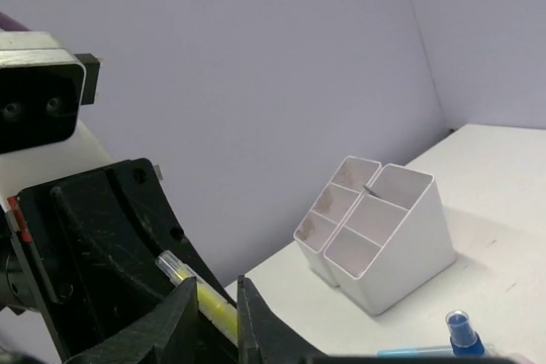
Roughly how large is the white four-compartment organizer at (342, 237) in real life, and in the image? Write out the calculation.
Actual span ~ 19.4 cm
Edge pixels: (340, 288), (426, 174)
Apparent span = sqrt((426 - 340)**2 + (288 - 174)**2) = 143 px
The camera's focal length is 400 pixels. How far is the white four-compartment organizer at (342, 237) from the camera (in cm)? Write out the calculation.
Depth = focal length * actual span / apparent span = 400 * 19.4 / 143 = 54.3 cm
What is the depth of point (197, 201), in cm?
75.8
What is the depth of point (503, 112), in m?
0.719
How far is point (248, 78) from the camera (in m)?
0.712
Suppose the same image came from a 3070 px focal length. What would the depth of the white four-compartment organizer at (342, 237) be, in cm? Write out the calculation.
Depth = focal length * actual span / apparent span = 3070 * 19.4 / 143 = 416.5 cm
